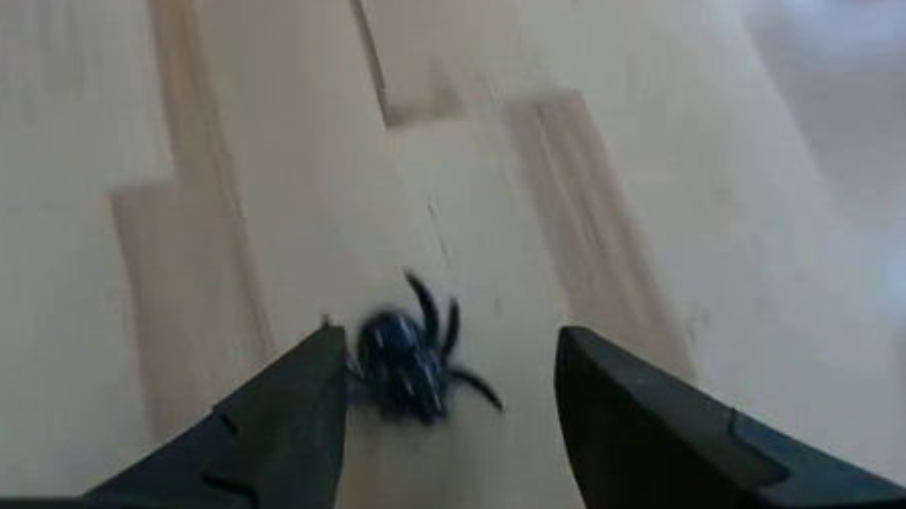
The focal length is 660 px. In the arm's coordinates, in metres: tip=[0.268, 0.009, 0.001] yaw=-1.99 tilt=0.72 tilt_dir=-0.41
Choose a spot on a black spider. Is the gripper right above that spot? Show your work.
Black spider: at (401, 367)
Where the gripper would land: (462, 376)
Gap right in the picture ≈ -0.012 m
Gap up in the picture ≈ 0.001 m
Picture right, in the arm's axes = (cos(yaw), sin(yaw)) = (cos(-1.99), sin(-1.99)) = (-0.407, -0.913)
Picture up, in the arm's axes = (-sin(yaw), cos(yaw)) = (0.913, -0.407)
Move = gap right × picture right + gap up × picture up = -0.012 × (-0.407, -0.913) + 0.001 × (0.913, -0.407) = (0.006, 0.011) m
Goal = tip + move = (0.268, 0.009) + (0.006, 0.011) = (0.274, 0.020) m
Distance to move = √(0.006² + 0.011²) = 0.013 m
Lined up (within 0.02 m)? 0.013 < 0.02, so yes
